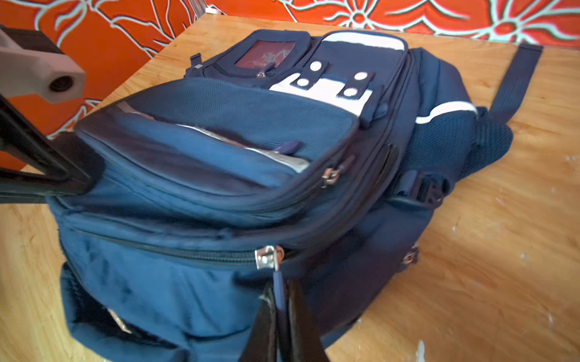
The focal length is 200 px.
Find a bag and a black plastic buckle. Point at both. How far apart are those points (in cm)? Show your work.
Bag: at (288, 161), depth ≈ 12.6 cm
Black plastic buckle: at (420, 191), depth ≈ 18.4 cm
Gap in the image plane ≈ 12.3 cm
Depth gap = 18.4 − 12.6 = 5.8 cm
Distance = √(gap in the image plane² + depth gap²) = √(12.3² + 5.8²) = 13.6 cm
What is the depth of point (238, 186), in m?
0.11
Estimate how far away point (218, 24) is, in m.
0.57
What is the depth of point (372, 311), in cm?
18.4
